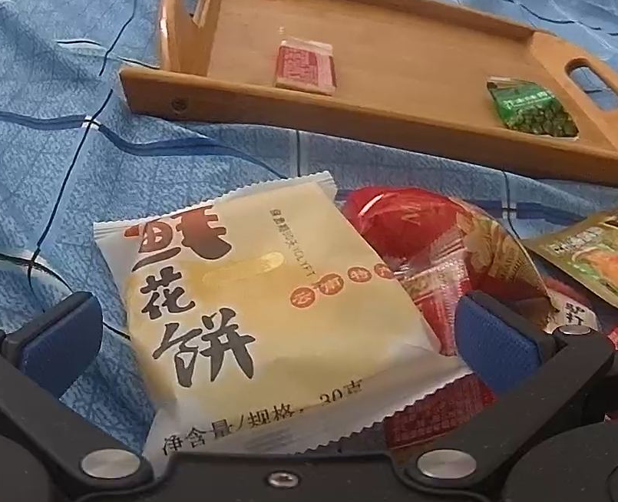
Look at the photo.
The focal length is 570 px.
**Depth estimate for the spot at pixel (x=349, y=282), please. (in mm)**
About 167 millimeters.

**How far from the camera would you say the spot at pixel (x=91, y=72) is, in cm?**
About 29.1 centimeters from the camera.

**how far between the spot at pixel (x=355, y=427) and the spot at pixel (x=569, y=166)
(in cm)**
That's roughly 24.4 centimeters.

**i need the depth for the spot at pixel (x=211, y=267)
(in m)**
It's about 0.174 meters away.

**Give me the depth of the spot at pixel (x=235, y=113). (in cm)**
About 27.6 centimeters.

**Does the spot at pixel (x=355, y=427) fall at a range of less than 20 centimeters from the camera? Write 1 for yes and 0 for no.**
1

